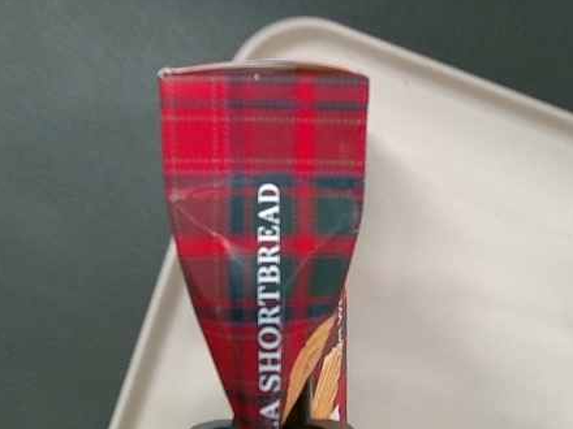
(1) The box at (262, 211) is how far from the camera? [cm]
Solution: 9.9
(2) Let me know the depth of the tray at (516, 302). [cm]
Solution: 22.7
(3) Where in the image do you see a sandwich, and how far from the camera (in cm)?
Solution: Not found.
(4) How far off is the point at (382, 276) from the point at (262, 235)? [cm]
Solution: 13.8
